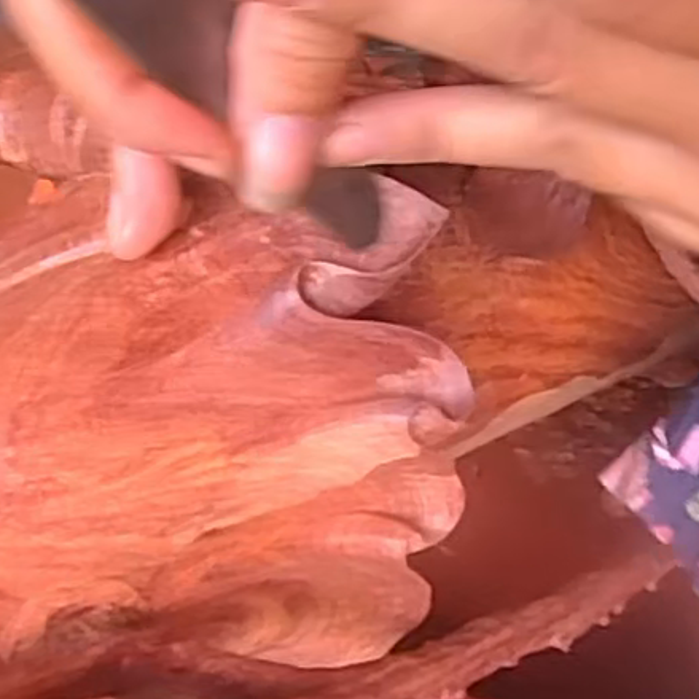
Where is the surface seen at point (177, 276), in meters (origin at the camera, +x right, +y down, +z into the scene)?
(-0.033, -0.015, 0.182)

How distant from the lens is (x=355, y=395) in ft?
0.65

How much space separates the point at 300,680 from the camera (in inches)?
7.12

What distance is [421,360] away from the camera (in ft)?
0.66

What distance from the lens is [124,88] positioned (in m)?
0.15

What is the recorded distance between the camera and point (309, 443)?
191 mm

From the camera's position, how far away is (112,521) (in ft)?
0.56

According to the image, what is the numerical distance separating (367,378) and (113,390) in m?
0.05

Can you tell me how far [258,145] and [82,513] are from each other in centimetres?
6.9

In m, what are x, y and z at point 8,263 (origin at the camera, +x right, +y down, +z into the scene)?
(-0.069, -0.018, 0.189)

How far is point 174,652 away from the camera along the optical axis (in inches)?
6.76

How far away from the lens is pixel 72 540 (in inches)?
6.53

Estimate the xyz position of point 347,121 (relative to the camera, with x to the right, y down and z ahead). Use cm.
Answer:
(0.0, -4.2, 17.2)

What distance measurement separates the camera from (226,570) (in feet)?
0.63

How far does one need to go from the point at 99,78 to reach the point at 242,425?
7.1 centimetres

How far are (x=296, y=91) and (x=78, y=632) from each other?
9.8 centimetres
